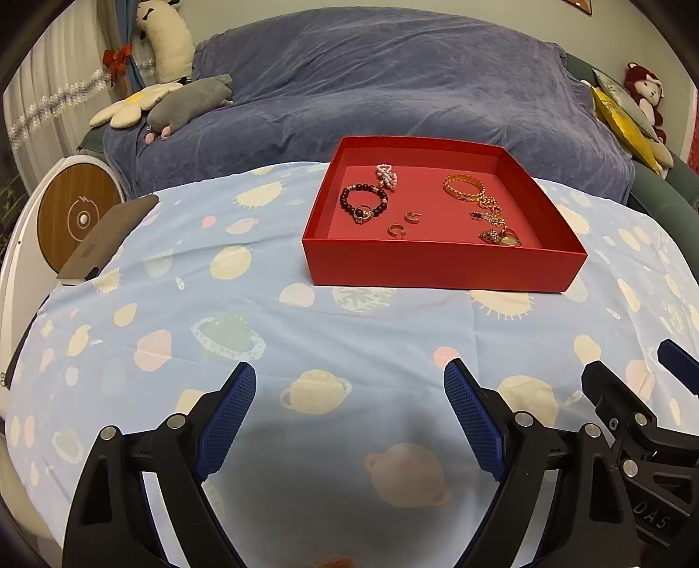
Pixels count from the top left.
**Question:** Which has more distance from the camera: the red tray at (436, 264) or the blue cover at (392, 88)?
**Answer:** blue cover

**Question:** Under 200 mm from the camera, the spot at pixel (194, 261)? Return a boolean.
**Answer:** False

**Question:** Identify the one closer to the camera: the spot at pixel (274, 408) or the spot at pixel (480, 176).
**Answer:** spot at pixel (274, 408)

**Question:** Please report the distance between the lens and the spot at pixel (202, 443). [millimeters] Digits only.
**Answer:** 62

